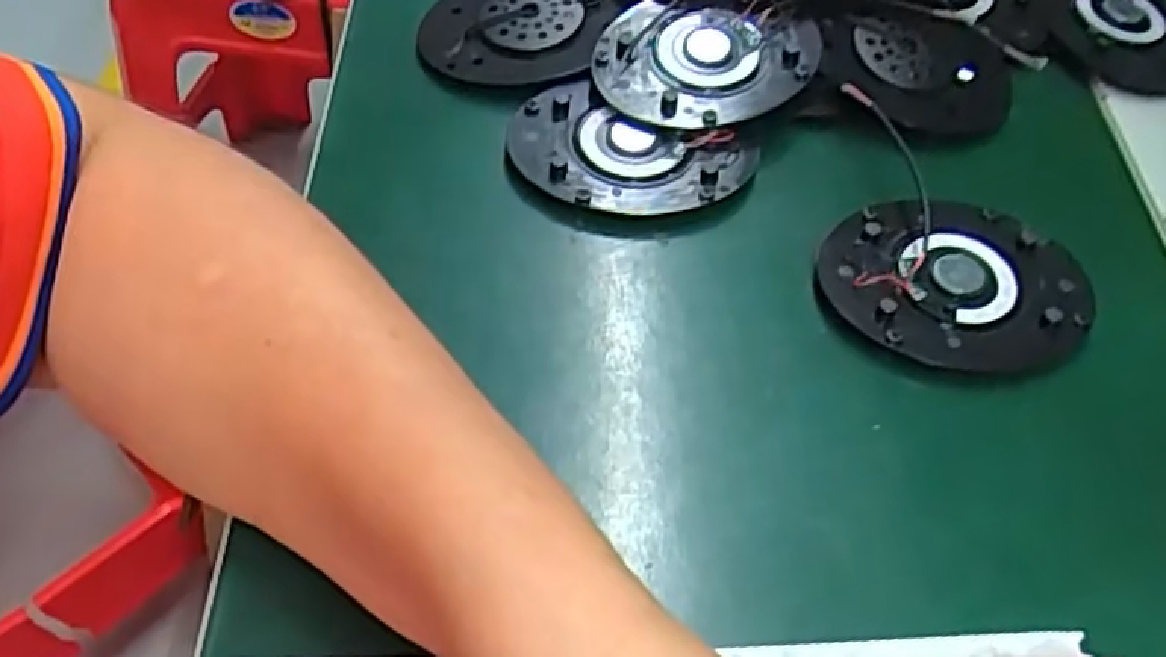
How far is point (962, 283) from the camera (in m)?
0.309
